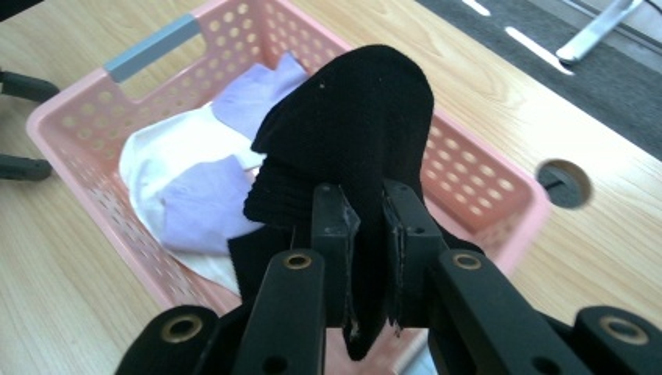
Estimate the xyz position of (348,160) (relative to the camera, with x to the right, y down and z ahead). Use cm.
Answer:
(0.6, -0.9, 11.2)

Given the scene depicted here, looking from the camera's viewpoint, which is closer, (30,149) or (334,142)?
(334,142)

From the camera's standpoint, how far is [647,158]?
0.315 m

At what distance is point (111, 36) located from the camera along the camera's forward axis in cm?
36.6

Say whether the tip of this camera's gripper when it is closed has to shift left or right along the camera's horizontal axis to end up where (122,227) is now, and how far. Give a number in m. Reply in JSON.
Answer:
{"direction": "left", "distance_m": 0.141}

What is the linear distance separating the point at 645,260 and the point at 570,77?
104.9 centimetres

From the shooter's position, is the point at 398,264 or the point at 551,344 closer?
the point at 551,344

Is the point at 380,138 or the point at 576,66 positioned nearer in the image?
the point at 380,138

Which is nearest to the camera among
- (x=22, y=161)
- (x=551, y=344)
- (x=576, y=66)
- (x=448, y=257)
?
(x=551, y=344)

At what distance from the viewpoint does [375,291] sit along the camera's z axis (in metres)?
0.092

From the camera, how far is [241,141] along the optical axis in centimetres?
31.4

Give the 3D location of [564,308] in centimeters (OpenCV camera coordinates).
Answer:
(18.2, 9.5, 26.2)

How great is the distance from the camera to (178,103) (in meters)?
0.308

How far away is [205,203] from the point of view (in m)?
0.270

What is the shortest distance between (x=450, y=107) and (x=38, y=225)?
387 mm

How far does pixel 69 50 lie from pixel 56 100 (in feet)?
0.558

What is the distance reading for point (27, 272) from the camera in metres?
0.270

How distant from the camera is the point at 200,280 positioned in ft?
0.871

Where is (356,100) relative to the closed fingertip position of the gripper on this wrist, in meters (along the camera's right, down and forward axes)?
(0.000, -0.036, 0.002)

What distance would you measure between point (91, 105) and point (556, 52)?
52.86 inches

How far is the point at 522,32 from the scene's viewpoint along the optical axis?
1.166 metres

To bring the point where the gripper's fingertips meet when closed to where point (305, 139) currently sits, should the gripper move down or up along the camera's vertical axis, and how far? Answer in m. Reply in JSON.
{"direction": "up", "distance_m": 0.023}

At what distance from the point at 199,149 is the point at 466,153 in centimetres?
22.5

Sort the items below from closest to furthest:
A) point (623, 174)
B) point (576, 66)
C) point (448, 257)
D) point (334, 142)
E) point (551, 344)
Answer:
point (551, 344) < point (448, 257) < point (334, 142) < point (623, 174) < point (576, 66)

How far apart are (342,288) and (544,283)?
26.0 centimetres

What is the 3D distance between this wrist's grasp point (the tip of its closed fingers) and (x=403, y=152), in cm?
3.7

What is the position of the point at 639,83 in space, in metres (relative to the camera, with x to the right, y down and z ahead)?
(0.986, -0.331, 1.078)
